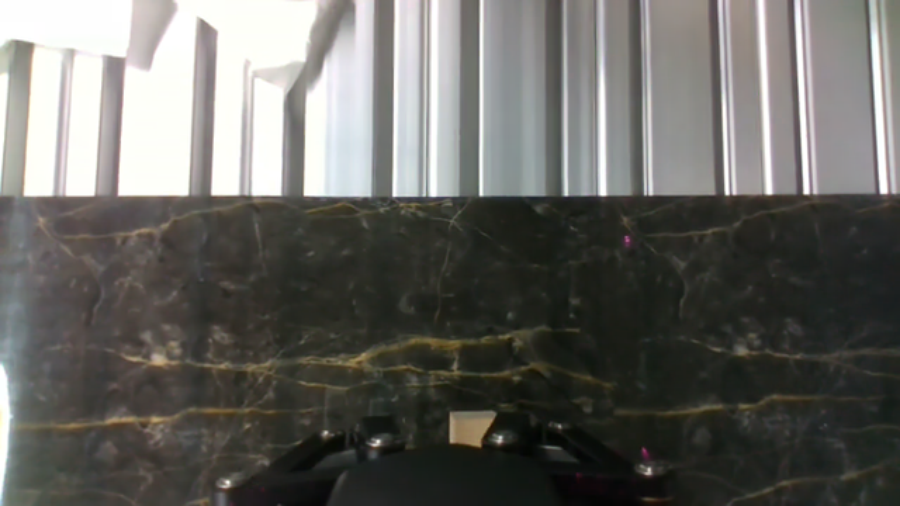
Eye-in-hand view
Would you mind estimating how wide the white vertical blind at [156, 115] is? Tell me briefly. Something like 0.03m.
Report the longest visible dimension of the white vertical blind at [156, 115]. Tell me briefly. Somewhere around 0.07m.
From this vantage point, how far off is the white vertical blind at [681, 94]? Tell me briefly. 0.30m, roughly.
